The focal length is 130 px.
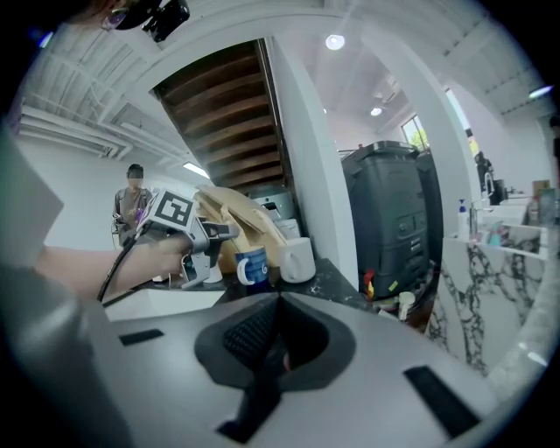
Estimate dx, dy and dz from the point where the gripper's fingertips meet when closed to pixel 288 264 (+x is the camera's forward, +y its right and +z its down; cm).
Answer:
(16.7, 2.0, 2.9)

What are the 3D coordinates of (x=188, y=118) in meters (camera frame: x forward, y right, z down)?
(1.158, -1.163, -1.339)

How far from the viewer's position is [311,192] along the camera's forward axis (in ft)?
3.334

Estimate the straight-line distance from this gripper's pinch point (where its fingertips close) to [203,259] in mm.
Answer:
162

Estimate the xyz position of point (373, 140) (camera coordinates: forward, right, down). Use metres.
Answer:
(3.860, 3.423, -3.227)

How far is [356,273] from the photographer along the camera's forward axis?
1.994 ft

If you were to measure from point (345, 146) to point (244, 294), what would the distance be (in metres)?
5.329

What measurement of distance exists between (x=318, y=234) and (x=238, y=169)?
5.187 feet

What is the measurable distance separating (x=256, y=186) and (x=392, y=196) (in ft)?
6.682

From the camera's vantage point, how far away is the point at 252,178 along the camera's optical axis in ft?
6.830

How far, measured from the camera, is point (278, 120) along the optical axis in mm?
1672

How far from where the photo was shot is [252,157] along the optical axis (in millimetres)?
1847

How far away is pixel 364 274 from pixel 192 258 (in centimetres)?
88.2

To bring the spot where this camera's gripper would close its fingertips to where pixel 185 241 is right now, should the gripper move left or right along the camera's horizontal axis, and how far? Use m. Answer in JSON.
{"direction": "left", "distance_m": 0.146}

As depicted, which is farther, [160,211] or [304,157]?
[304,157]

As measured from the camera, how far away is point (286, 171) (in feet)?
7.080

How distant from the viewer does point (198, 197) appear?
1.214ft

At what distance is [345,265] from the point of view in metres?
0.610

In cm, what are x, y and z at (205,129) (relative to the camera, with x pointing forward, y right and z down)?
(131.7, -98.2, -124.0)

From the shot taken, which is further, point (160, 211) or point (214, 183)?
point (214, 183)

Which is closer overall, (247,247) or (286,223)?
(247,247)

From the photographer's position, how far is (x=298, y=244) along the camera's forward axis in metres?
0.275

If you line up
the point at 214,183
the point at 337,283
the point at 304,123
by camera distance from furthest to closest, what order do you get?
the point at 214,183, the point at 304,123, the point at 337,283

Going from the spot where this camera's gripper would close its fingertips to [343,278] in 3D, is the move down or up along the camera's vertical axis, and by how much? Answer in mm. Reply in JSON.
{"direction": "down", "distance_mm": 61}

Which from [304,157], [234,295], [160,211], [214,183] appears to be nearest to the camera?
[160,211]

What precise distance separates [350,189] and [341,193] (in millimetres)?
241

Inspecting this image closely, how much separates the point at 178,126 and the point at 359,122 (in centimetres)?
556.3
